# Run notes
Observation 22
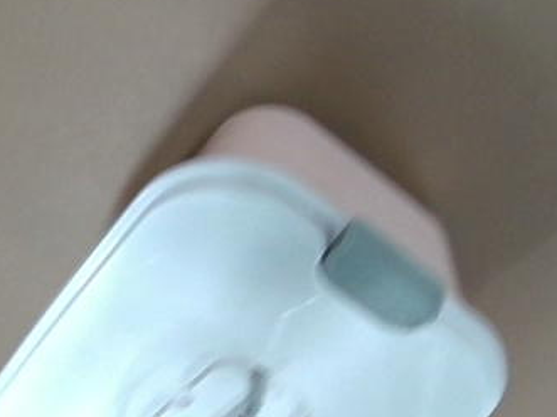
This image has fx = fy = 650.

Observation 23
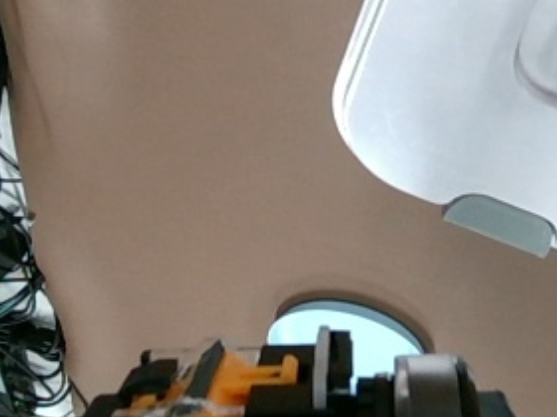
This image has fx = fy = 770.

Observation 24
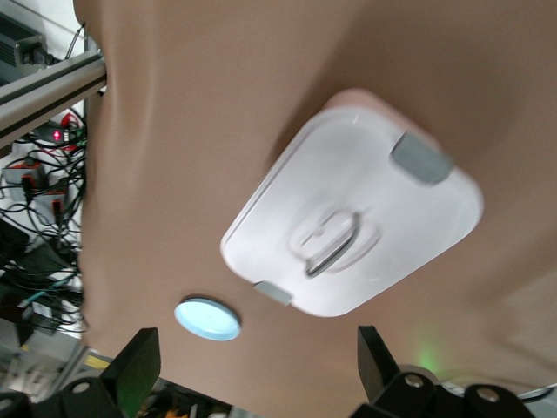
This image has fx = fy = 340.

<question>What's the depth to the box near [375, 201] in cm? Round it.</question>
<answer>39</answer>
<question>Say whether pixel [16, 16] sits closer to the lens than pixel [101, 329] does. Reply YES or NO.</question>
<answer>YES.</answer>
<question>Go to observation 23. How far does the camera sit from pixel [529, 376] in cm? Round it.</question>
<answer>81</answer>
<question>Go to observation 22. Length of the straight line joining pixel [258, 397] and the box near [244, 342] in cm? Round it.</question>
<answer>3</answer>
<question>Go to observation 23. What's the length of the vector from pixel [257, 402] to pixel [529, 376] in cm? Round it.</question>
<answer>74</answer>
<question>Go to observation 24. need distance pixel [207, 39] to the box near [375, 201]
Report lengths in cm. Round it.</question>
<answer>32</answer>
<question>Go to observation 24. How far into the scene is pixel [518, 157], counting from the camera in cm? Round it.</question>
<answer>48</answer>
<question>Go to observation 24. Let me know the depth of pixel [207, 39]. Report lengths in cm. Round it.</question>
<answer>47</answer>
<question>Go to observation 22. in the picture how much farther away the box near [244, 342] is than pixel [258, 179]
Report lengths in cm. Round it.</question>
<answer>5</answer>
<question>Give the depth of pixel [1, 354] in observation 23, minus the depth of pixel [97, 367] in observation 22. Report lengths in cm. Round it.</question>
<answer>72</answer>
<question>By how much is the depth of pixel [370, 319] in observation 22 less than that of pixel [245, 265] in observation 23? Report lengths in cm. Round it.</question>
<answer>48</answer>
